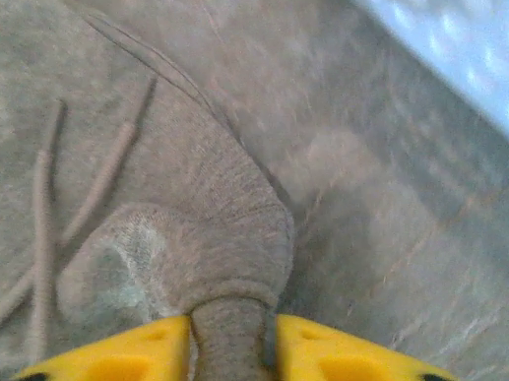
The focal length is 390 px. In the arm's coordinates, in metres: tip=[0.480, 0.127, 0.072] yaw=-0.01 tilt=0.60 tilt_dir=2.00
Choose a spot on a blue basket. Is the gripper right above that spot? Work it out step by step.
Blue basket: at (466, 34)
Going straight down, the gripper lands at: (235, 333)
Gap right in the image ~ 0.057 m
Gap up in the image ~ 0.076 m
Image right, in the arm's axes = (cos(yaw), sin(yaw)) = (cos(-0.01), sin(-0.01)) = (1.000, -0.010)
Image up, in the arm's axes = (-sin(yaw), cos(yaw)) = (0.010, 1.000)
Move = gap right * image right + gap up * image up = 0.057 * (1.000, -0.010) + 0.076 * (0.010, 1.000) = (0.058, 0.075) m
Target = tip + move = (0.480, 0.127) + (0.058, 0.075) = (0.538, 0.202) m
Length of the move = sqrt(0.058**2 + 0.075**2) = 0.095 m
Lined up (within 0.02 m)? 0.095 >= 0.02, so no
